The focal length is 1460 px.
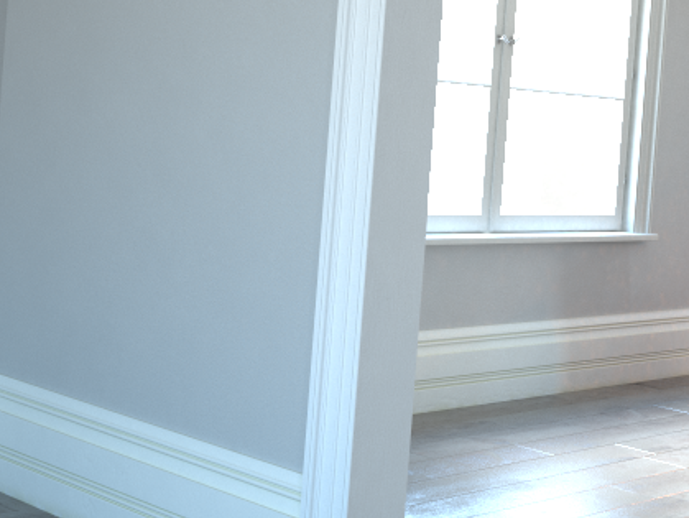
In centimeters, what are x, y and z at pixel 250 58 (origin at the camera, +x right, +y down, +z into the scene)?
(-25, -54, 393)

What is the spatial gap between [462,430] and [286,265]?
2.57m

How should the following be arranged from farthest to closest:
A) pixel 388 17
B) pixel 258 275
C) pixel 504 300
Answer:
1. pixel 504 300
2. pixel 258 275
3. pixel 388 17

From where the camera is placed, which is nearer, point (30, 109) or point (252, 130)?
point (252, 130)

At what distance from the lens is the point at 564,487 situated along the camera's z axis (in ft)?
17.8

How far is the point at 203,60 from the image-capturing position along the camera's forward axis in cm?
406

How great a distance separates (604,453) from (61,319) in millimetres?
2524

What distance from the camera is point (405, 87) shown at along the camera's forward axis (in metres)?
3.68

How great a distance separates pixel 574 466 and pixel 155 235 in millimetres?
2284

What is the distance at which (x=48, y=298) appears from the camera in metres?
4.57

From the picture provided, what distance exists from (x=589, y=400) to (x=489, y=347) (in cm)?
65

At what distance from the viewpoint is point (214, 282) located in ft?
13.3

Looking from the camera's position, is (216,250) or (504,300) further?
(504,300)

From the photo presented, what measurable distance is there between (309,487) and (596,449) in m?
2.60

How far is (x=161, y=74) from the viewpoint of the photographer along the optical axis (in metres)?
4.18

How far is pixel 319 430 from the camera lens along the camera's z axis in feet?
12.3

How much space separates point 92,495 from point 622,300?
402cm

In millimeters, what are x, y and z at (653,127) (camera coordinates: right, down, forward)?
(1598, -689, 7684)

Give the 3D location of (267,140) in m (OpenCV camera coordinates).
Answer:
(-0.21, -0.32, 3.90)

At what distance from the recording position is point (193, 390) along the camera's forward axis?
4114 mm

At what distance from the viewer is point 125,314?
431 cm

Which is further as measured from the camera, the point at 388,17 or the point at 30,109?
the point at 30,109

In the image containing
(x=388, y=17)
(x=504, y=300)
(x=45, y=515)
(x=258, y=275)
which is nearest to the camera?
(x=388, y=17)
